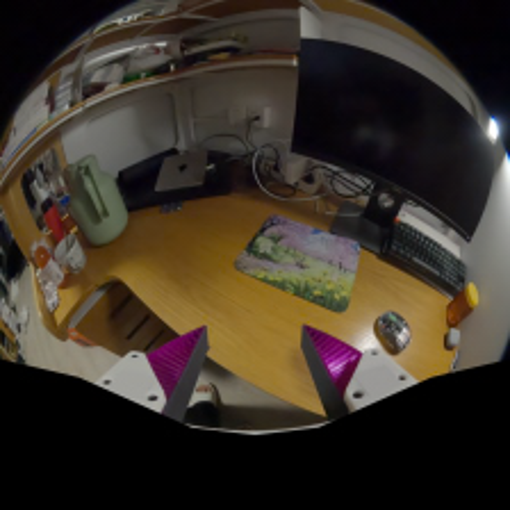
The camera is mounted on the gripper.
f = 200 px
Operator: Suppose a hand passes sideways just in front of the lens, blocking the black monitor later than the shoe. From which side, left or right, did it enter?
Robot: left
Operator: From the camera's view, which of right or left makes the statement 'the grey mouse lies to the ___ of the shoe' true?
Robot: right
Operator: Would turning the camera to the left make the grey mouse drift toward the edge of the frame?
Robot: yes
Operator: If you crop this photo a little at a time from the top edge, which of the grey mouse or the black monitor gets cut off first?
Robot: the black monitor
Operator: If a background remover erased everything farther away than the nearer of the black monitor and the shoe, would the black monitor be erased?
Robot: no
